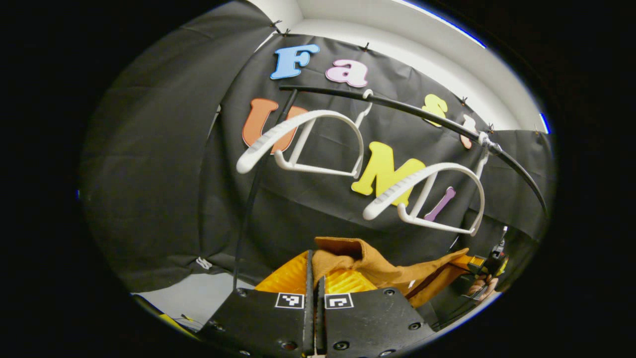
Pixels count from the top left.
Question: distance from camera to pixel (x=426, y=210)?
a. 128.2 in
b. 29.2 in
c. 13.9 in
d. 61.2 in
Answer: b

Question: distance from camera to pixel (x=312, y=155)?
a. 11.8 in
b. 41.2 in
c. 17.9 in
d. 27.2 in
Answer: d

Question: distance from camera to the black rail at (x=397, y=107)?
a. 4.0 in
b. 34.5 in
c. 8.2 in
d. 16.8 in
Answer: c

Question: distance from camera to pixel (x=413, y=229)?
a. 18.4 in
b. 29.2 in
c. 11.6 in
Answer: b

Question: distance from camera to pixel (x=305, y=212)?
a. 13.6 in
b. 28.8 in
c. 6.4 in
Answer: b

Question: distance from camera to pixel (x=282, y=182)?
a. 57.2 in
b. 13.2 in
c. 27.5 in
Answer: c

